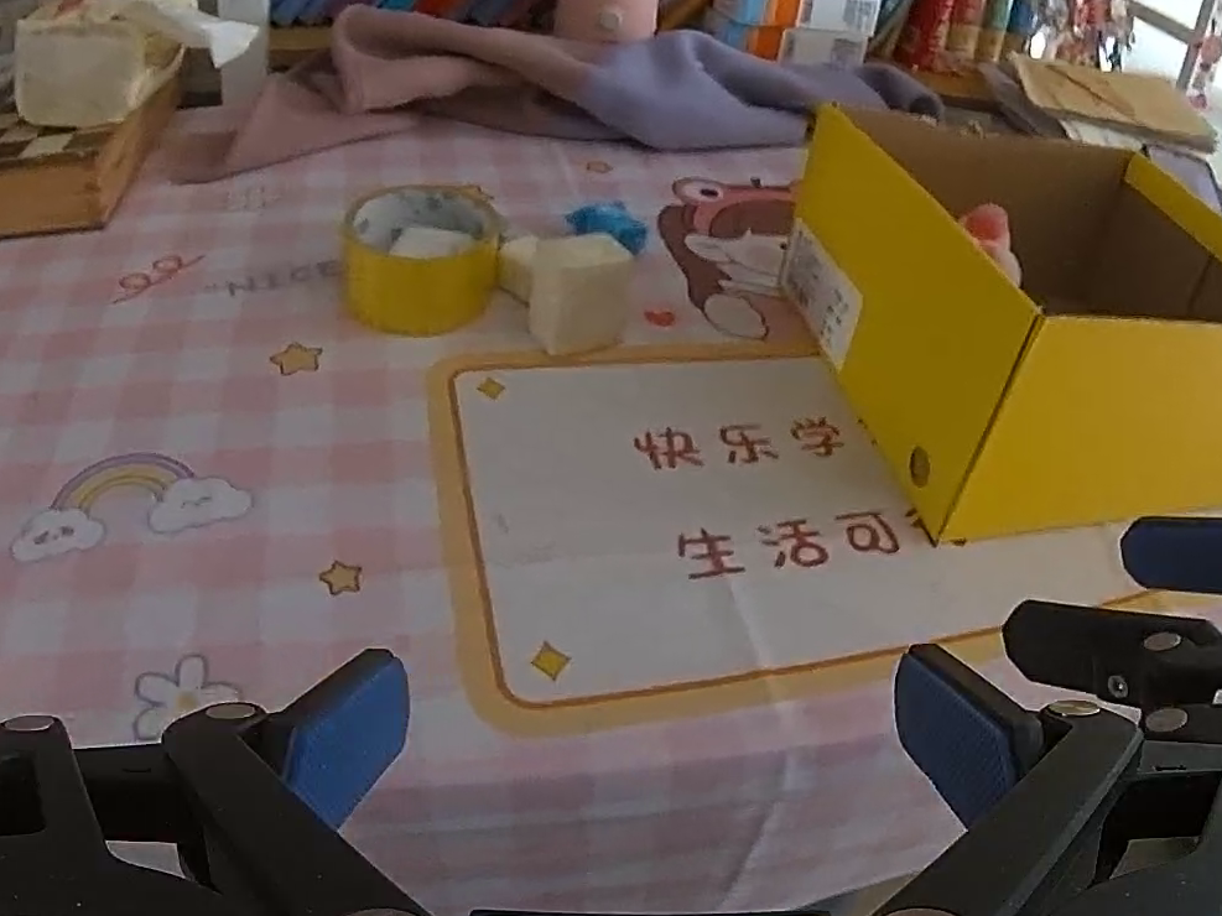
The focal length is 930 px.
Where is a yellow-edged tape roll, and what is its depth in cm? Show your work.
Pixel: (420, 296)
Edges: (344, 260), (497, 260)
Size in the image = 497 - 344 = 153 px
True size ≈ 7.8 cm
Depth = focal length × true size / size in the image = 930 × 7.8 / 153 = 47.4 cm
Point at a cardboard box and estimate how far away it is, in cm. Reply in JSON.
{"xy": [1157, 369], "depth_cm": 35.1}
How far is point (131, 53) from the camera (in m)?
0.478
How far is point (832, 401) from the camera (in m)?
0.463
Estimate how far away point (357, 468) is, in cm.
37.6
